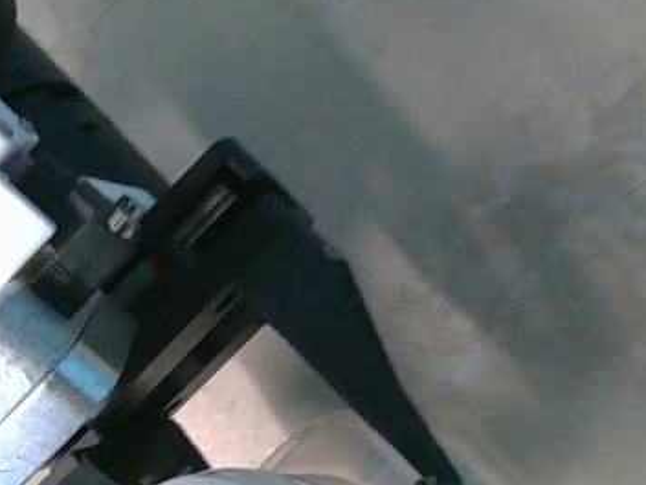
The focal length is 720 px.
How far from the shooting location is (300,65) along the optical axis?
0.320 meters

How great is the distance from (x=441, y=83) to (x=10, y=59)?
0.542 ft

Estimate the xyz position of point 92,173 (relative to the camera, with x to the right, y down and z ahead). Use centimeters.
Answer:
(-6.1, -1.8, 19.1)

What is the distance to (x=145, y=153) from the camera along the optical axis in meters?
0.337

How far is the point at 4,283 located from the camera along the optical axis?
111 mm

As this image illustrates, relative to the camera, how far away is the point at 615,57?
0.888 feet

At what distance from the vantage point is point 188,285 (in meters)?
0.168

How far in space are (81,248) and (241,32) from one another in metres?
0.243

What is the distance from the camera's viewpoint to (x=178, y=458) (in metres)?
0.209

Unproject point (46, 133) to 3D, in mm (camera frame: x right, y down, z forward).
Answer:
(-74, -29, 193)

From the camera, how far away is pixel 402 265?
276 mm

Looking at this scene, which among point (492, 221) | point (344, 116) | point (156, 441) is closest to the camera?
point (156, 441)

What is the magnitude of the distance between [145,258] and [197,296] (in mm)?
16

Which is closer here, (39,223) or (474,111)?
(39,223)

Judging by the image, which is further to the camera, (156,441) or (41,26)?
(41,26)

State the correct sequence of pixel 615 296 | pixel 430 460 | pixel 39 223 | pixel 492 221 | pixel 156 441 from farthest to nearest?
pixel 492 221, pixel 615 296, pixel 156 441, pixel 430 460, pixel 39 223

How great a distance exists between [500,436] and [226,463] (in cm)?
10.6

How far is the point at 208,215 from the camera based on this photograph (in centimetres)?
17.4

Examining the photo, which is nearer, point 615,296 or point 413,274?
point 615,296

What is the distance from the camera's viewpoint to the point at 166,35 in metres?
0.353

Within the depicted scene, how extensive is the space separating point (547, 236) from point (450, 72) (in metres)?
0.079

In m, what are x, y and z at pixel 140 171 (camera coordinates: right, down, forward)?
(-0.051, -0.020, 0.202)

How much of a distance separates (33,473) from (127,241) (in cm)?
3.9
